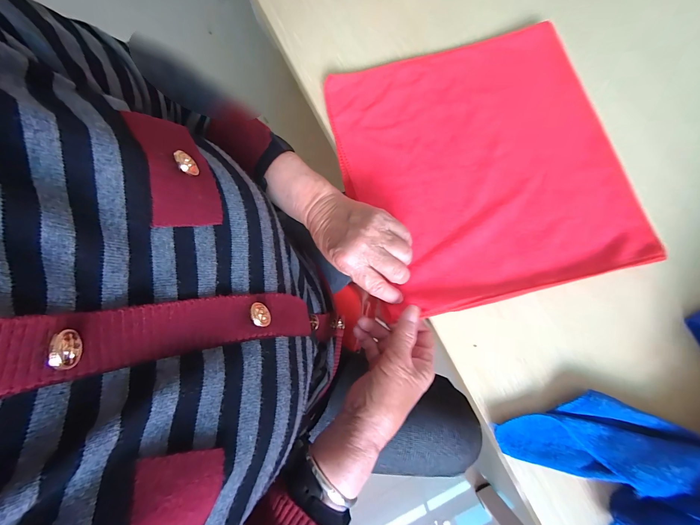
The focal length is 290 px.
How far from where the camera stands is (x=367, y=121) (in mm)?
367

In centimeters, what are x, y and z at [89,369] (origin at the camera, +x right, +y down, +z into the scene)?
(-11.8, 4.9, 13.3)

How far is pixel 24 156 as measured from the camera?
0.135 metres

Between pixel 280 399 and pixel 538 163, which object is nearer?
pixel 280 399

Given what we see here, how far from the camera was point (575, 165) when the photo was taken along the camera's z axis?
356 mm

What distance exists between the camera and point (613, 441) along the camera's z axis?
280mm

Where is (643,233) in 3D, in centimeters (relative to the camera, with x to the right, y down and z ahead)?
(33.0, -3.2, 33.0)

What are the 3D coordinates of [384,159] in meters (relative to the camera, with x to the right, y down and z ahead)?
(0.042, -0.124, 0.353)

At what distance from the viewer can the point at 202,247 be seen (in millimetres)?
179

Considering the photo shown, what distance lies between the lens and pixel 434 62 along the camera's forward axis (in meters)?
0.383

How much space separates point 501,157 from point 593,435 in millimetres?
310

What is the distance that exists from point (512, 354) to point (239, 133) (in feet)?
1.240

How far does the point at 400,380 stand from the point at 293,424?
0.329 feet

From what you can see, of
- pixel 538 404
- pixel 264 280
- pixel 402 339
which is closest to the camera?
pixel 264 280

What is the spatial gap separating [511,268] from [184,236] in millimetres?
314

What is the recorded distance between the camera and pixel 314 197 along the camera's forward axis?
314 millimetres

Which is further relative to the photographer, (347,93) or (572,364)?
(347,93)

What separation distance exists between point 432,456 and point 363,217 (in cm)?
35.1

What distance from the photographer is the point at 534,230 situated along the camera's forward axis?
334mm

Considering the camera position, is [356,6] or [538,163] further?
[356,6]

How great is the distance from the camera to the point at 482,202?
0.342m

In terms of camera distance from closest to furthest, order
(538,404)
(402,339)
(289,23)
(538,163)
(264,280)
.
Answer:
(264,280)
(402,339)
(538,404)
(538,163)
(289,23)

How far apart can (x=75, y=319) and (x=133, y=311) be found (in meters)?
0.022
